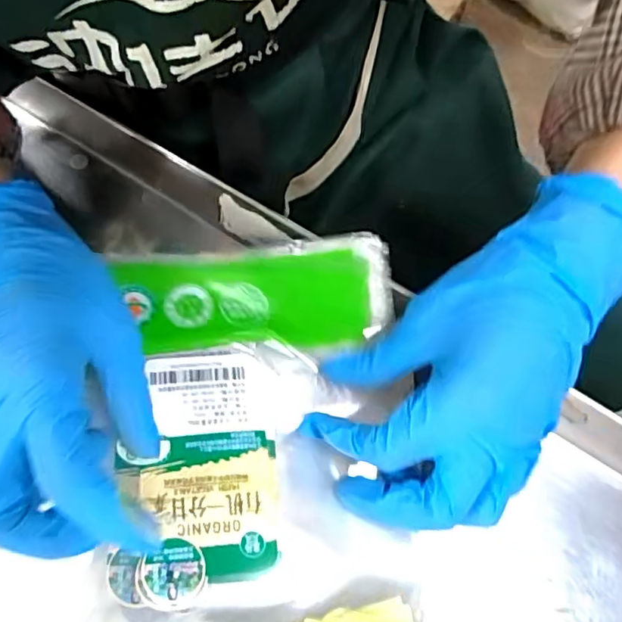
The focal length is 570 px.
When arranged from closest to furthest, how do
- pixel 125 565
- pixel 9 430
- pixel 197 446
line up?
pixel 9 430, pixel 125 565, pixel 197 446

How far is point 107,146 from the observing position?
362 millimetres

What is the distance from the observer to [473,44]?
0.446m

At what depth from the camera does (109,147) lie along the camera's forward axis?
14.25 inches

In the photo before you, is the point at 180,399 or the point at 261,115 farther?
the point at 261,115

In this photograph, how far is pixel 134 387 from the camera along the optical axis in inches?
9.08

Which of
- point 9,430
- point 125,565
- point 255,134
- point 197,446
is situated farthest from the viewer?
point 255,134

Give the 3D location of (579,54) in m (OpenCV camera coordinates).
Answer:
(0.117, -0.111, 0.278)

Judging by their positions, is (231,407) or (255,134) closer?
(231,407)

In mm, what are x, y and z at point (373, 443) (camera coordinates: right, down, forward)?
(26, 57, 237)

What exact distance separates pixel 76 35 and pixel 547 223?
22.0 cm

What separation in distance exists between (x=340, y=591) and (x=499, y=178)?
0.319 m

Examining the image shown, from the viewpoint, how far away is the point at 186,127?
0.329 metres

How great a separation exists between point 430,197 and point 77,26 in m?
0.264

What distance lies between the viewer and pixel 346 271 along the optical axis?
0.297 metres

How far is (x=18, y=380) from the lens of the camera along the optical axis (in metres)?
0.184

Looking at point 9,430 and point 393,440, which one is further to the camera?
point 393,440

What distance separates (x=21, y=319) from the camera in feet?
0.637

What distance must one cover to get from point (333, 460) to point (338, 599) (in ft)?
0.205

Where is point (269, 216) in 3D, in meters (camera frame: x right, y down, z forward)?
(-0.024, -0.050, 0.313)

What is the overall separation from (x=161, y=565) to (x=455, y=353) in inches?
6.09

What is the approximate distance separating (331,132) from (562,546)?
0.283m

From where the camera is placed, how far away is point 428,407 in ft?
0.757
